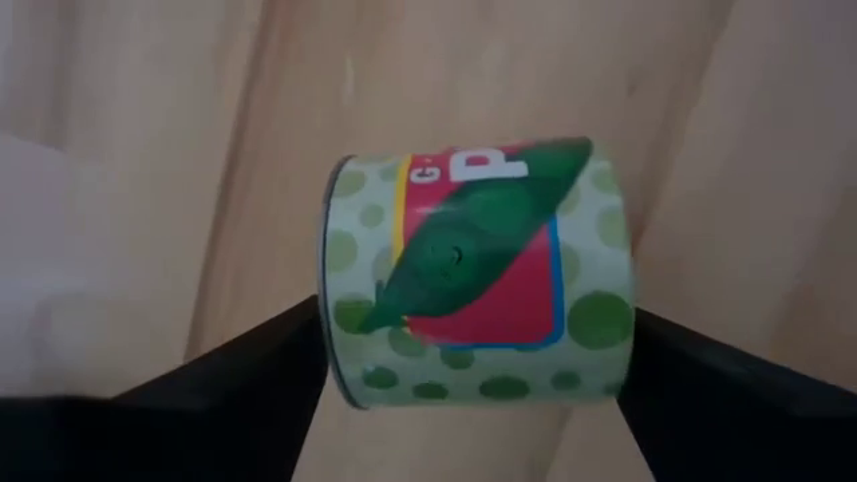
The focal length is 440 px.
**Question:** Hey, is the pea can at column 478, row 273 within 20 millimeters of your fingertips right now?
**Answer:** nope

